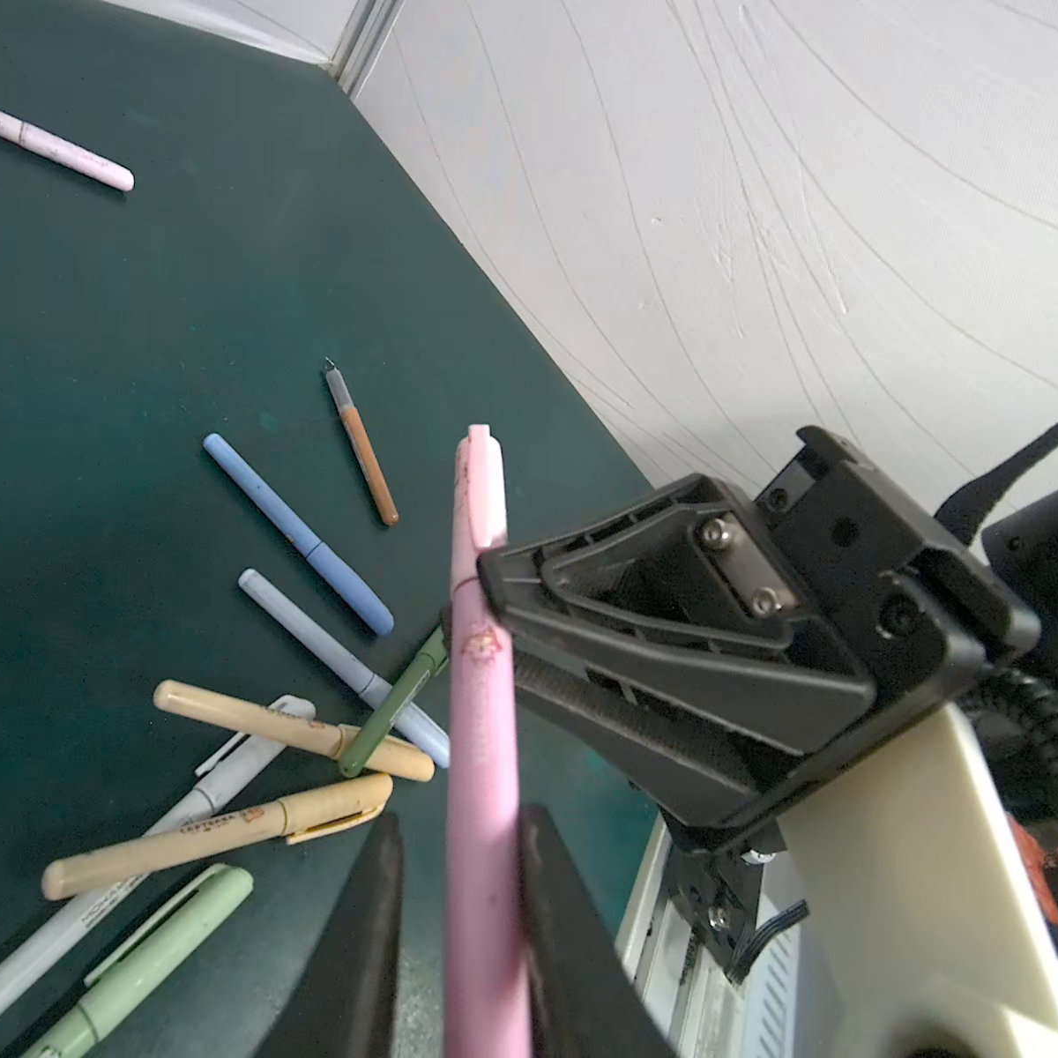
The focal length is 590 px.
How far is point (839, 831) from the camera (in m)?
0.138
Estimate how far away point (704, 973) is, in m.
0.347
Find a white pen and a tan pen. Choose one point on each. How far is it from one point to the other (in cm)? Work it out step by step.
White pen: pixel (30, 137), depth ≈ 34.3 cm
Tan pen: pixel (341, 806), depth ≈ 25.4 cm
Gap in the image plane ≈ 37.6 cm
Depth gap = 34.3 − 25.4 = 8.9 cm
Straight-line distance = √(gap in the image plane² + depth gap²) = √(37.6² + 8.9²) = 38.6 cm
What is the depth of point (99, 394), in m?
0.300
